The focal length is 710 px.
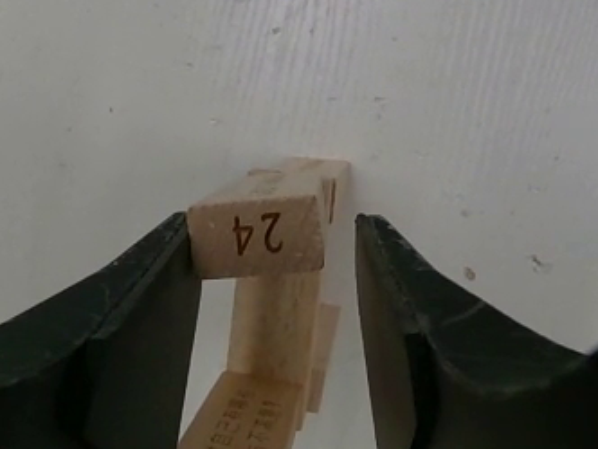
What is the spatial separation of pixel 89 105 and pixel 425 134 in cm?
14.2

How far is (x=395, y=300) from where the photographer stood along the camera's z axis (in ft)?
0.314

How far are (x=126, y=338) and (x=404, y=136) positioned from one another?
0.206 meters

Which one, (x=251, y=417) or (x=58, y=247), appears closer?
(x=251, y=417)

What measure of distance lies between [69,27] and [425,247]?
176 mm

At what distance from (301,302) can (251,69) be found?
11.8 cm

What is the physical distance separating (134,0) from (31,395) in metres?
0.253

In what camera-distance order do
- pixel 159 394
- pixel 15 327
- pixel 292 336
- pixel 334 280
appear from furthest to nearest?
pixel 334 280 → pixel 292 336 → pixel 159 394 → pixel 15 327

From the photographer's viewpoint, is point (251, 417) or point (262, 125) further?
point (262, 125)

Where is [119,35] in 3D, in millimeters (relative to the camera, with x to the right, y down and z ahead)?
(-75, -80, 290)

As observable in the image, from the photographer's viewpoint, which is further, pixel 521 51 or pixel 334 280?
pixel 334 280

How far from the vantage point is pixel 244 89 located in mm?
287

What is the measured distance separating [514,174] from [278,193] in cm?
17.0

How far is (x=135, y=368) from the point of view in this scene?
0.098 metres

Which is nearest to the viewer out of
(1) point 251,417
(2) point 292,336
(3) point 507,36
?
(1) point 251,417

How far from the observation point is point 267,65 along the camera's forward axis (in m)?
0.285

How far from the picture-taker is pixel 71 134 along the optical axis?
29.9 cm

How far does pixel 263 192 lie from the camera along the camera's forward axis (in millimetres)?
145

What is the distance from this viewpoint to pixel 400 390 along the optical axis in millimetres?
84

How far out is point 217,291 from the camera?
0.303 meters

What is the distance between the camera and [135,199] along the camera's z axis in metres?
0.300

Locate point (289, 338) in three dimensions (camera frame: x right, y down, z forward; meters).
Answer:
(-0.003, 0.032, 0.208)

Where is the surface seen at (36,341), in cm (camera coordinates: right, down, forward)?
(-3.0, 1.3, 8.3)
